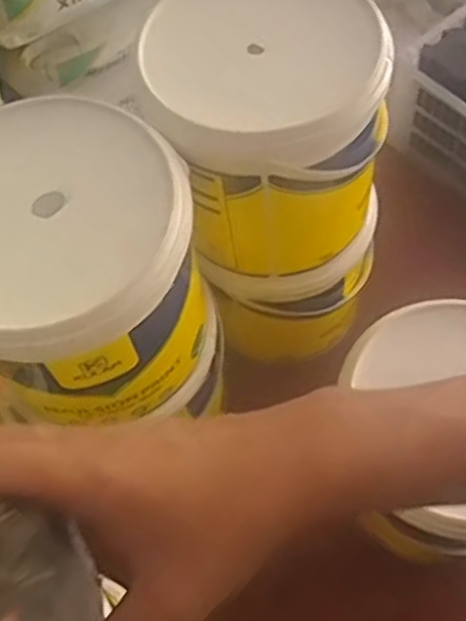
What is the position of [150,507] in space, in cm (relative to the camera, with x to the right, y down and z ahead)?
(-3.0, 7.0, 27.6)

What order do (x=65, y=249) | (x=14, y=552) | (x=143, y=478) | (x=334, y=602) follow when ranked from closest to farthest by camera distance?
(x=14, y=552)
(x=143, y=478)
(x=65, y=249)
(x=334, y=602)

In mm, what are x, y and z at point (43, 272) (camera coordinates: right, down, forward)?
(-115, -24, 453)

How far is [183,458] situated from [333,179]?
0.302 m

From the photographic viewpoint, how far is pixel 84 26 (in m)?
1.213

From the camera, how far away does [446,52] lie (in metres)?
0.804

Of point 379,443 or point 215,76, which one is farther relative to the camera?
point 215,76

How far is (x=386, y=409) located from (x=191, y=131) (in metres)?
0.261

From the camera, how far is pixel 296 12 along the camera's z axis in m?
0.521

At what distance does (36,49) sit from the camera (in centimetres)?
119.1

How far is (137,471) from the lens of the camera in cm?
27.8

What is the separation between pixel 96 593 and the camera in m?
0.329

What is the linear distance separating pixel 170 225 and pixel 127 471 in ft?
0.685

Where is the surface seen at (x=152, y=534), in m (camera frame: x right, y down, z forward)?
(-0.029, 0.080, 0.277)

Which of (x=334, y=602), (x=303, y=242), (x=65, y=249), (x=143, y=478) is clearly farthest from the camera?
(x=334, y=602)

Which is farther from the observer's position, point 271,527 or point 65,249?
point 65,249

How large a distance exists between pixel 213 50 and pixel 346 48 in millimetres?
95

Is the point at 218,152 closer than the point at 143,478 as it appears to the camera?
No

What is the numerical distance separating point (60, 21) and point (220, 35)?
2.371ft

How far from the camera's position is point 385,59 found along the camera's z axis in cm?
50.3

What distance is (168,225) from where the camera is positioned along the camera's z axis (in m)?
0.454

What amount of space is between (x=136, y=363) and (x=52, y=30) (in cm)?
82.3

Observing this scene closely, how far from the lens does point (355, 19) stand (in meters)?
0.520
